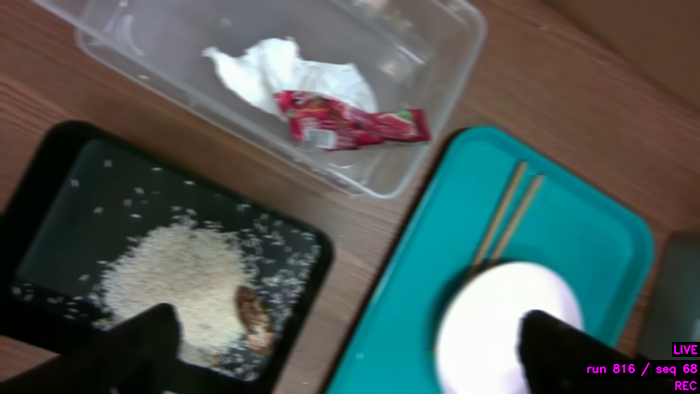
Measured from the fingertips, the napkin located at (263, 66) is 284 mm away.
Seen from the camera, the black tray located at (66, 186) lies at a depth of 328 mm.
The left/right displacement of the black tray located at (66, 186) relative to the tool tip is 266 mm left.
